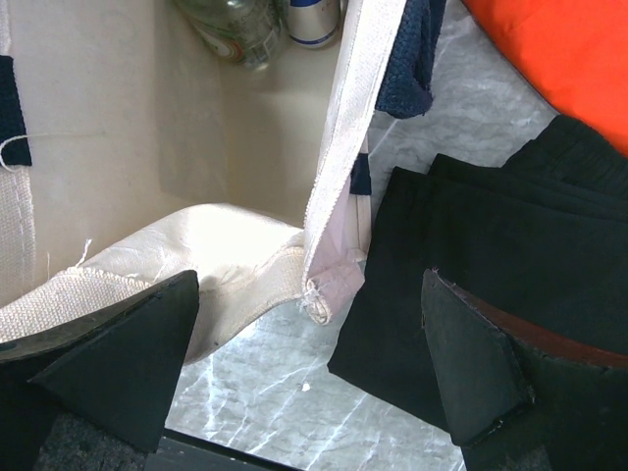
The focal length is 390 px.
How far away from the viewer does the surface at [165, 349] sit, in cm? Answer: 12.1
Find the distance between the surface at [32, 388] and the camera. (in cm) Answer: 6.9
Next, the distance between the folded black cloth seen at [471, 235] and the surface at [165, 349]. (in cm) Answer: 26.2
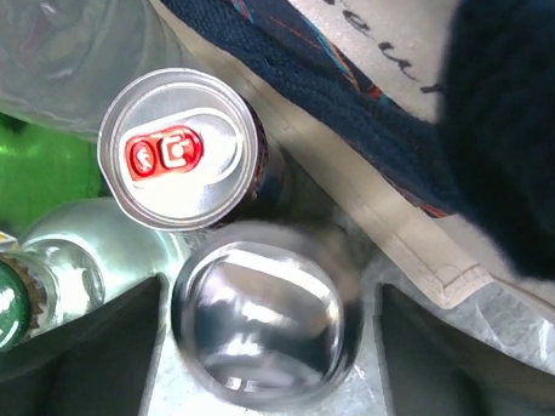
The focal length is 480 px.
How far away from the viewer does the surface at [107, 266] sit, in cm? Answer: 15.6
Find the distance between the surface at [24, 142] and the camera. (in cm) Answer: 19.4
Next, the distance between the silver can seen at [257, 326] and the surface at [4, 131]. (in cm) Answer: 13.2
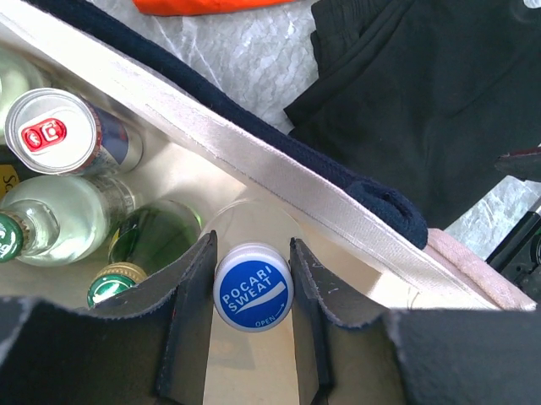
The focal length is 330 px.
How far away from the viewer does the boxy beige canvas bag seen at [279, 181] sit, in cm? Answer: 11.6
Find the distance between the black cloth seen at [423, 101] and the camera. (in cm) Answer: 34.2
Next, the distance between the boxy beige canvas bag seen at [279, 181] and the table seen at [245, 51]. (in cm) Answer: 26.9
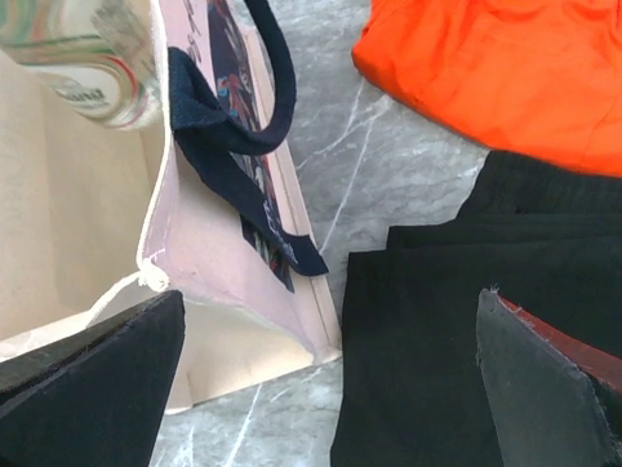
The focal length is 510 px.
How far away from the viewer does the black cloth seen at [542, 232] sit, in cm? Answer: 34.9
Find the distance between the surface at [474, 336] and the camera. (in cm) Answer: 34.6
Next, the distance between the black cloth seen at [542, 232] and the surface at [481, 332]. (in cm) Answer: 24.2
